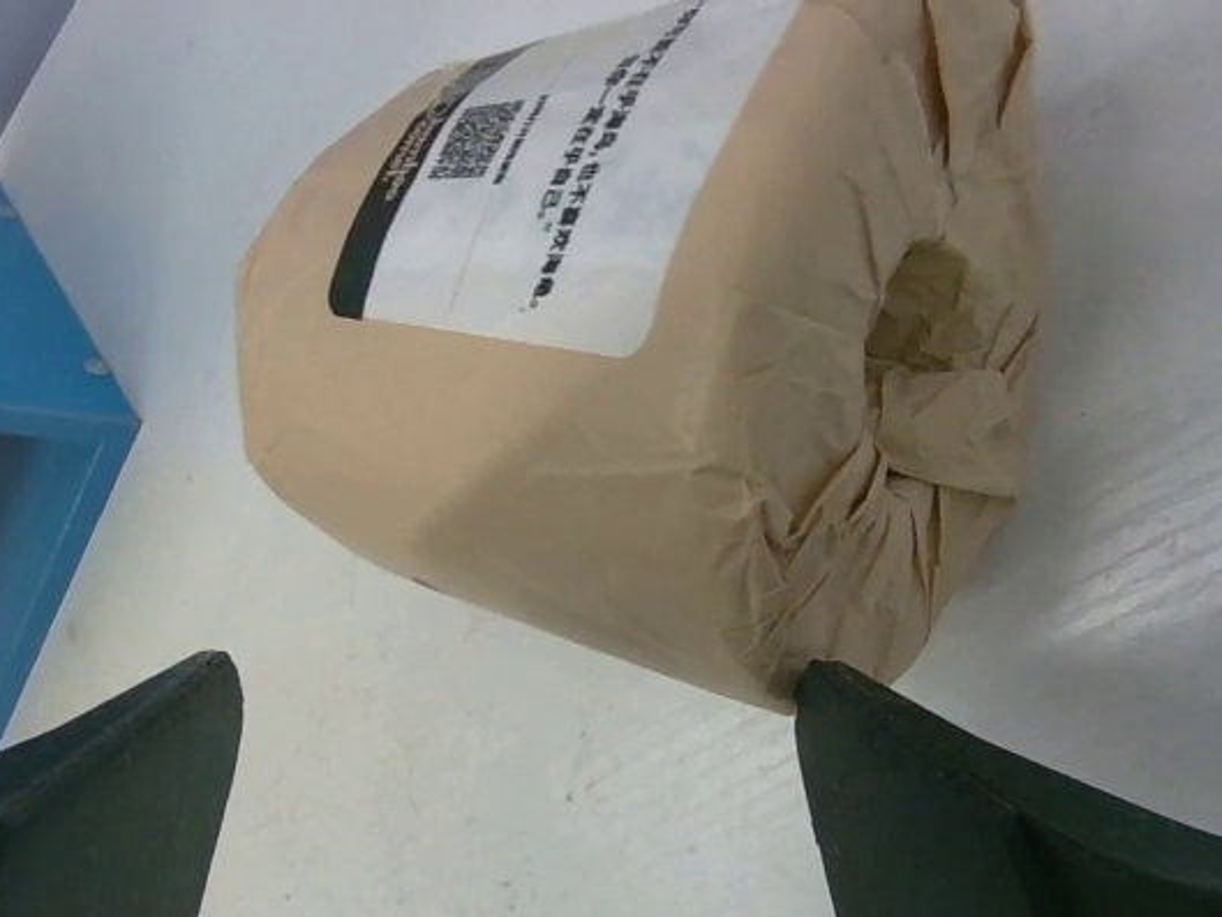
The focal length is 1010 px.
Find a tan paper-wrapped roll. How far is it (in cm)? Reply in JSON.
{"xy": [643, 282], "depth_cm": 12.1}
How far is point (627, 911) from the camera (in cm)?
24.2
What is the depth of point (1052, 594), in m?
0.183
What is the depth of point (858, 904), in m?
0.123
